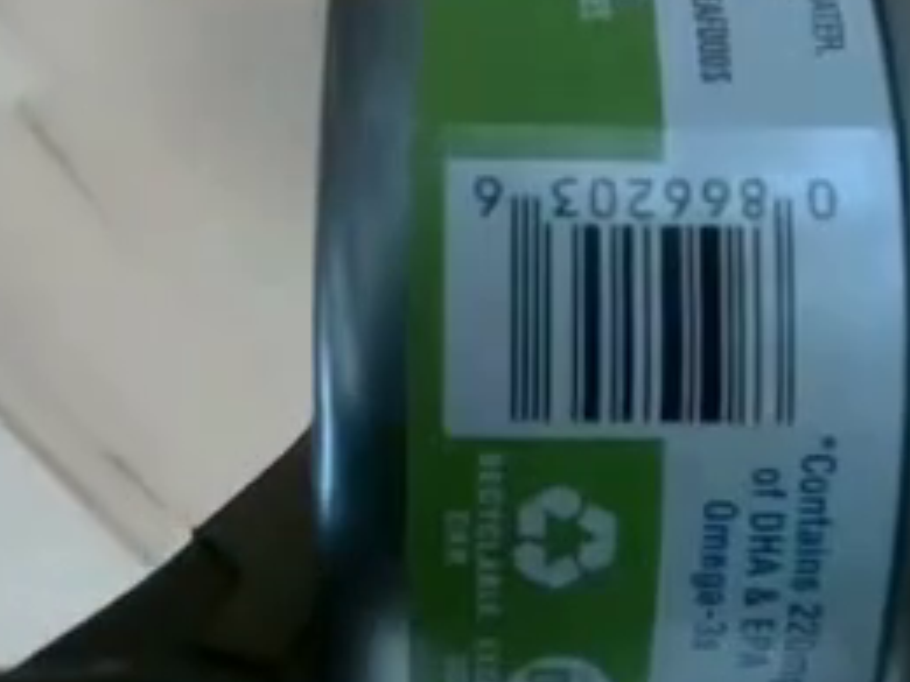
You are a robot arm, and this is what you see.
(1) I'd like to know the width of the barcode @ (x=652, y=302). Roughly is fine. Write numbers in words.
Solution: One centimetre.
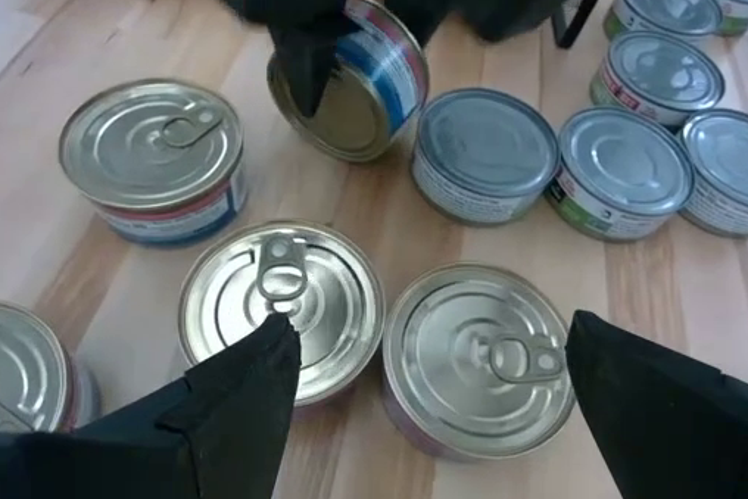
(2) I'd like to know the width of the blue-and-red-labelled tin @ (x=153, y=136). Roughly is fine. Write numbers in words.
Solution: Eight centimetres.
